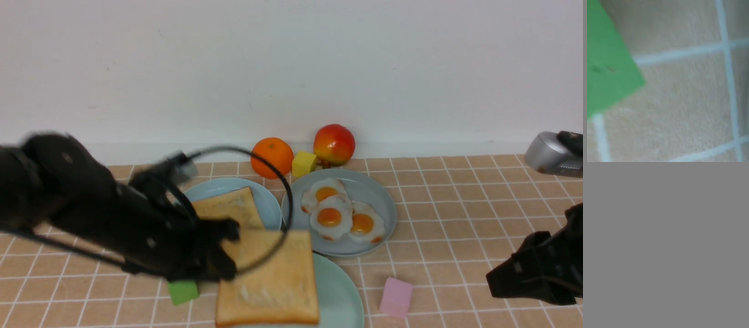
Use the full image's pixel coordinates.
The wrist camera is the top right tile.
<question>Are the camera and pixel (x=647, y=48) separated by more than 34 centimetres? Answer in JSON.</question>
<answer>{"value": false}</answer>
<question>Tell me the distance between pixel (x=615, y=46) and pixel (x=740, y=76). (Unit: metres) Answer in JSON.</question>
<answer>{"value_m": 0.067}</answer>
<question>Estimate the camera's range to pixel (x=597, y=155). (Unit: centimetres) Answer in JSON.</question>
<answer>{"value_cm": 17.6}</answer>
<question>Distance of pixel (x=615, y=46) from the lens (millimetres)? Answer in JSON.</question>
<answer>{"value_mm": 140}</answer>
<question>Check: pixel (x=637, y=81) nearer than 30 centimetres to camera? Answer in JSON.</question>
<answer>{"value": true}</answer>
